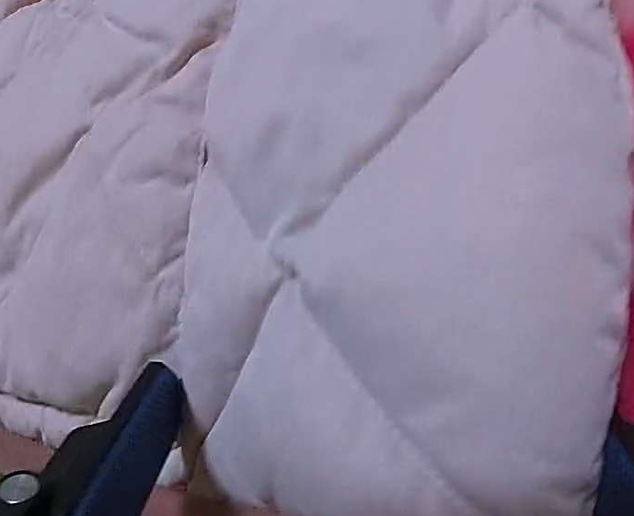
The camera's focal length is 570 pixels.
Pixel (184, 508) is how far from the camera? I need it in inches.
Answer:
5.0 in
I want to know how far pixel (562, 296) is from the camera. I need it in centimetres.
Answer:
9.0 cm
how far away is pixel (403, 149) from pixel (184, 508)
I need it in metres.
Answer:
0.098 m
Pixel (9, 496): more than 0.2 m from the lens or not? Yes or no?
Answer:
No
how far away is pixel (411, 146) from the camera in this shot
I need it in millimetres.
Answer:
109 mm
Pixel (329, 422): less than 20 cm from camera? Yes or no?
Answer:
Yes
